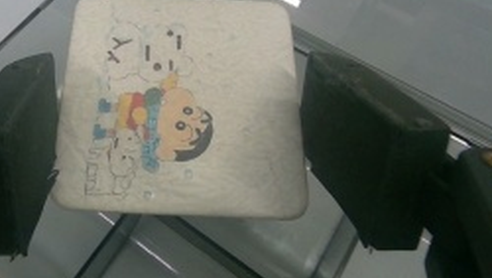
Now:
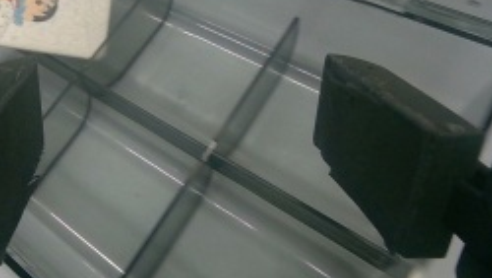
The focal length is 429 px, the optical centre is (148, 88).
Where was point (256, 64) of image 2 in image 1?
hidden
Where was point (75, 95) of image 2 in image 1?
hidden
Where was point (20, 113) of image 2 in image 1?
on the gripper
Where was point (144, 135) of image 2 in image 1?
[203, 261]
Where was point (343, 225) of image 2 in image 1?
out of view
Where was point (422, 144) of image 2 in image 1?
on the gripper
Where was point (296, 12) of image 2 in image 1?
hidden
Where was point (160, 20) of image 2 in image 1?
hidden
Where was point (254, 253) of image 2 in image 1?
out of view
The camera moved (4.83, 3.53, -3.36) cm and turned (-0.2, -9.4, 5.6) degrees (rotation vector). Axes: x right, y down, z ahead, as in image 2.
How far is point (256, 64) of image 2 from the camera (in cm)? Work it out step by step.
Match in image 1: hidden, so can't triangulate
Depth: about 17.5 cm
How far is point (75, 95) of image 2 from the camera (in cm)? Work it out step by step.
Match in image 1: hidden, so can't triangulate
Depth: about 18.2 cm
